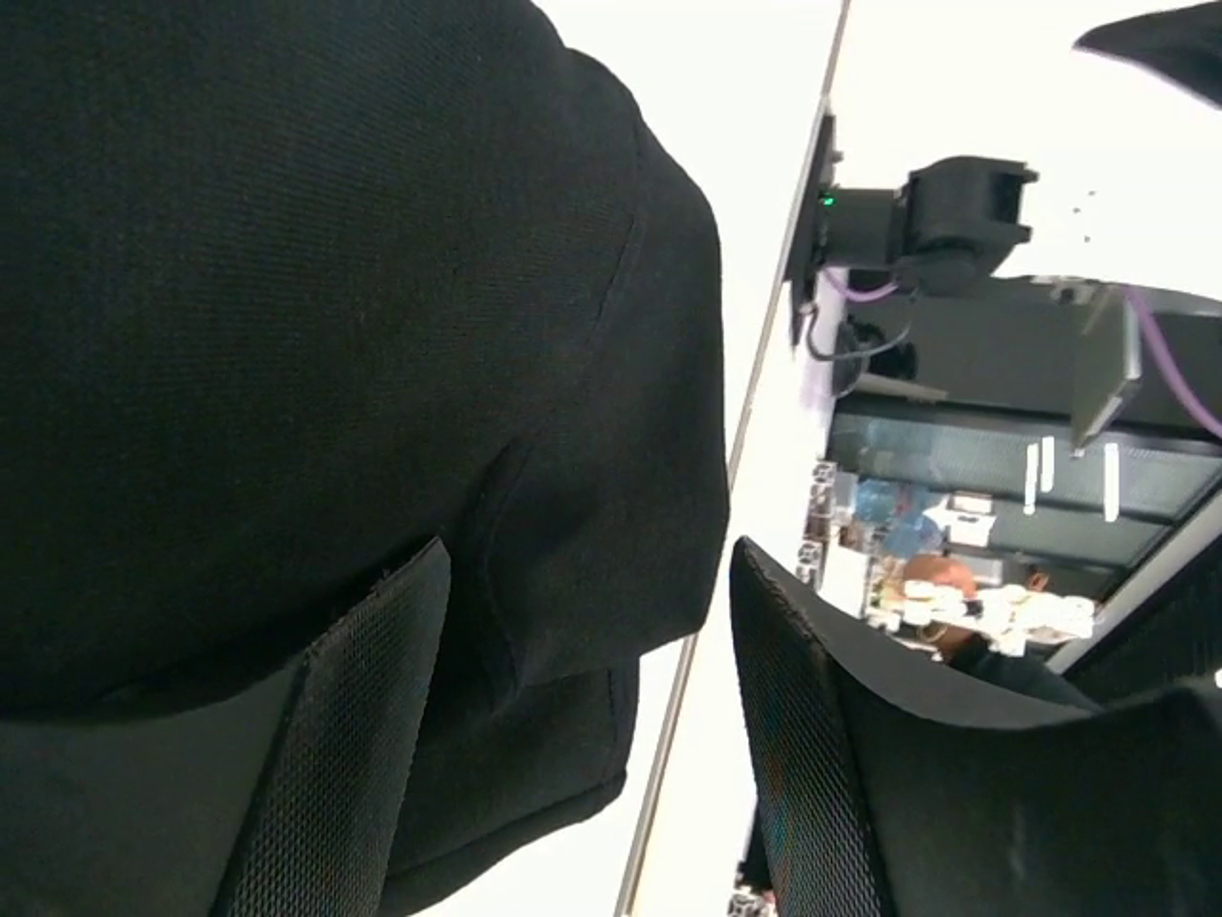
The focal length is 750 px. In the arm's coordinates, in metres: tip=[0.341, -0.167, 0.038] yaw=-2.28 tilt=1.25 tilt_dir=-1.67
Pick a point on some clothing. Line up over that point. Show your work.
Clothing: pixel (363, 277)
Spot straight below the gripper: (529, 540)
Gap right in the image ≈ -0.041 m
Gap up in the image ≈ 0.054 m
Image right, in the arm's axes = (cos(yaw), sin(yaw)) = (cos(-2.28), sin(-2.28)) = (-0.651, -0.759)
Image up, in the arm's axes = (-sin(yaw), cos(yaw)) = (0.759, -0.651)
Move = gap right · image right + gap up · image up = -0.041 · (-0.651, -0.759) + 0.054 · (0.759, -0.651) = (0.068, -0.004) m
Goal = tip + move = (0.341, -0.167) + (0.068, -0.004) = (0.409, -0.171) m
Length of the move = √(0.068² + (-0.004)²) = 0.068 m
Lined up before moving (within 0.02 m)? 0.068 ≥ 0.02, so no
